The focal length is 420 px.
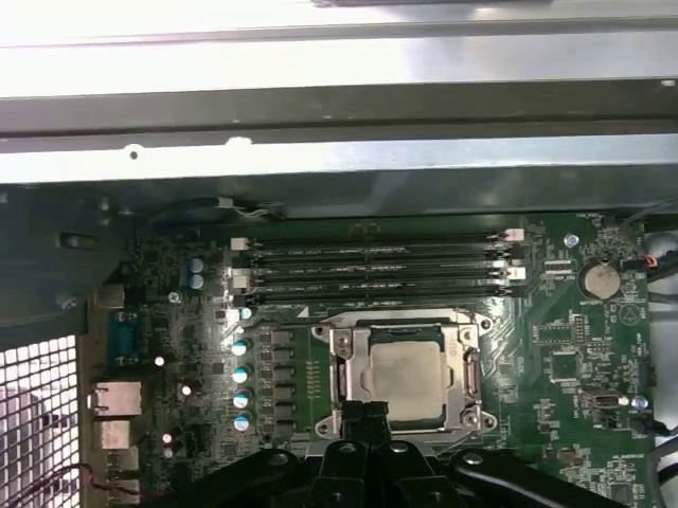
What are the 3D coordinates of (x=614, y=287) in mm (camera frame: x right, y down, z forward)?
(157, 16, 234)

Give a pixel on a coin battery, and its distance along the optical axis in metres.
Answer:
[601, 277], 0.235 metres

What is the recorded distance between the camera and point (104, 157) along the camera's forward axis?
0.091m

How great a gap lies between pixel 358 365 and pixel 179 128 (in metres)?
0.171

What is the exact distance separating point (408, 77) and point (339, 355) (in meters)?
0.179

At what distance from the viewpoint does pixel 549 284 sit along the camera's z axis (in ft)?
0.787

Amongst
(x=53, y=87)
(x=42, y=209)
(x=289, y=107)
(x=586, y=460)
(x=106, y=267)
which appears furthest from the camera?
(x=53, y=87)

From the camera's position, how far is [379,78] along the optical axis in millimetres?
268

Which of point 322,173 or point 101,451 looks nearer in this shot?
point 322,173

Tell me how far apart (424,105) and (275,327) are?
172 millimetres

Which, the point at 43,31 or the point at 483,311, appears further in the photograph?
the point at 43,31

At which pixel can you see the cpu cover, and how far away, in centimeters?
(341, 370), 23.3 centimeters

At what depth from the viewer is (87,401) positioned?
0.205m

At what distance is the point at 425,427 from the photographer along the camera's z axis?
9.13 inches

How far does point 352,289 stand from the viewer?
238mm

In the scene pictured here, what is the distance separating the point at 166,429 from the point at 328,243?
0.455 ft

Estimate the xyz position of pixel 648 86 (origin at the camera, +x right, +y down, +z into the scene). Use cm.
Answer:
(6.8, -3.8, 9.1)

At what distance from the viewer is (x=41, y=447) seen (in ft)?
0.575

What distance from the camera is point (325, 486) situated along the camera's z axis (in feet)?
0.307
